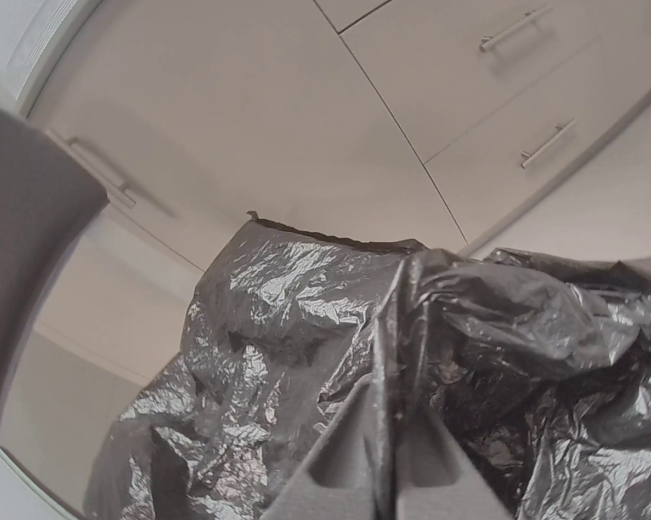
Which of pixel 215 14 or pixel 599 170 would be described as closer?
pixel 215 14

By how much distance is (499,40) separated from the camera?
273mm

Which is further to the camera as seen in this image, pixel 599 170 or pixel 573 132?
pixel 599 170

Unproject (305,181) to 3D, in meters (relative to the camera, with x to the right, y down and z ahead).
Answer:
(-0.030, -0.108, 0.386)

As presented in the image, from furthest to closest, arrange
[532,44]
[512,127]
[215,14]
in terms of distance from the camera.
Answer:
[512,127] > [532,44] > [215,14]

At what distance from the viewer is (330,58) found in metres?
0.288

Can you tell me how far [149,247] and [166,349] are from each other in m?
0.251

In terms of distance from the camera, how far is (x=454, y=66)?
30.3 centimetres

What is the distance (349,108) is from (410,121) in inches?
3.53

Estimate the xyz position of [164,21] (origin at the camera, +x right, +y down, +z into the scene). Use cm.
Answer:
(-19.1, -25.2, 23.3)

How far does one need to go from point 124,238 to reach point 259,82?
0.297 m

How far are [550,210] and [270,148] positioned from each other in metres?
0.630

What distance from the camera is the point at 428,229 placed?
48.1cm

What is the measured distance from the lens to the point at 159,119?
0.991 feet

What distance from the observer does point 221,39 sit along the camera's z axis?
10.13 inches

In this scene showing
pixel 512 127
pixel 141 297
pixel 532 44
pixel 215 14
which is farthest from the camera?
pixel 141 297

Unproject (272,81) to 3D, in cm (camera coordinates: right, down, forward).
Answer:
(-6.9, -20.7, 29.7)

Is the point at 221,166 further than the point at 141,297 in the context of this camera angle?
No

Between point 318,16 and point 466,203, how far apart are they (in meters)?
0.378

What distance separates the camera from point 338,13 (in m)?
0.254

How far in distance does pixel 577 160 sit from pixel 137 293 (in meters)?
0.952

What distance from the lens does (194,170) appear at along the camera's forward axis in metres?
0.351

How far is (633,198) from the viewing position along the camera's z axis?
0.382m
